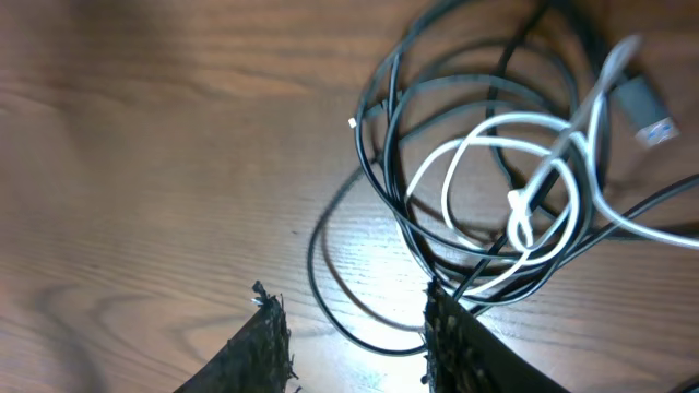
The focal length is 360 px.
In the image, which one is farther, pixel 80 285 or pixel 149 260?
pixel 80 285

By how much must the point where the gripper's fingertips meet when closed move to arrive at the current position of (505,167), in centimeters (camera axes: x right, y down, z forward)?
(9.6, -5.1, 11.9)

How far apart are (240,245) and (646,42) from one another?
29.3 centimetres

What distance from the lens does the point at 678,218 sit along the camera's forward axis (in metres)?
0.191

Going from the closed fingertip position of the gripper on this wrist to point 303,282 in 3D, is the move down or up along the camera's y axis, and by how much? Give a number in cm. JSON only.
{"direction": "down", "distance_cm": 3.4}

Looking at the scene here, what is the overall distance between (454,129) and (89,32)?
0.316m

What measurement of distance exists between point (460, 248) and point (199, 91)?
0.745 ft

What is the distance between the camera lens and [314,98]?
24.7cm

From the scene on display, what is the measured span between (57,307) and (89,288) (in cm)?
6.6

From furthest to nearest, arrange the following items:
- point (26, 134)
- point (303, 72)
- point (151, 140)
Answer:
point (26, 134)
point (151, 140)
point (303, 72)

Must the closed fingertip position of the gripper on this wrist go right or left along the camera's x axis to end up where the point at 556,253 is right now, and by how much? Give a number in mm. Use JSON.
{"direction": "right", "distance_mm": 121}

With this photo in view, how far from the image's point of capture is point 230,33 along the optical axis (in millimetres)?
258

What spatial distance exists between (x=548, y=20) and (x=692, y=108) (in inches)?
3.36

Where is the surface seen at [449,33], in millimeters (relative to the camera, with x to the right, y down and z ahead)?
(62, -97, 211)

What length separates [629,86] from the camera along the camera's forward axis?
18.2 centimetres

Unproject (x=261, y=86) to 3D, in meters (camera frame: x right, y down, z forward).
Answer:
(-0.062, -0.079, 0.259)

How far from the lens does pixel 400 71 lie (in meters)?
0.225

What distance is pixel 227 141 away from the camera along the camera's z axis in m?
0.278

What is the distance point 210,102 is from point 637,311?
1.047 ft

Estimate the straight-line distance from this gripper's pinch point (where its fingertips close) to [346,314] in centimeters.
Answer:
18.7

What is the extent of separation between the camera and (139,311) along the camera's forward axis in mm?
352

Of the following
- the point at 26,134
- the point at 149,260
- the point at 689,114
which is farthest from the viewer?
the point at 26,134

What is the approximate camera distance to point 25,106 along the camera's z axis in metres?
0.347

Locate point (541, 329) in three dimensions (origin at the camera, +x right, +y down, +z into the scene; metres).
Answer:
(0.126, 0.087, 0.227)

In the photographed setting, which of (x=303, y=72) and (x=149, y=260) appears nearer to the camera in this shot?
(x=303, y=72)

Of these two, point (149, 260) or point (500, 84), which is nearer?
point (500, 84)

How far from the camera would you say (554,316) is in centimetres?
22.3
